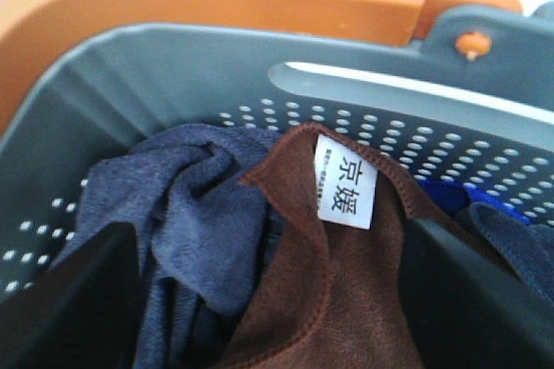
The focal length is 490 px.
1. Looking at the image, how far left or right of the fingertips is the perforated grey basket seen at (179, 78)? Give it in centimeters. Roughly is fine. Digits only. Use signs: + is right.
-3
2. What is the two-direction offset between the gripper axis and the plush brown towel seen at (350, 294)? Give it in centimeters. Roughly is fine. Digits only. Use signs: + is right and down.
(+3, +6)
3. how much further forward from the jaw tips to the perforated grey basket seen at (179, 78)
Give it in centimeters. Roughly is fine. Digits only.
8
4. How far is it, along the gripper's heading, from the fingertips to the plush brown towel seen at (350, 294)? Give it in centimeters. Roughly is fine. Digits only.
6
